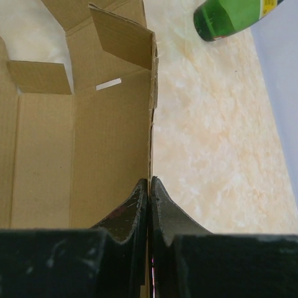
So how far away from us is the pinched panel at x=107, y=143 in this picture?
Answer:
~19.3 centimetres
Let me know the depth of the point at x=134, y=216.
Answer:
~8.8 centimetres
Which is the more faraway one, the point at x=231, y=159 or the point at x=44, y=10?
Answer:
the point at x=231, y=159
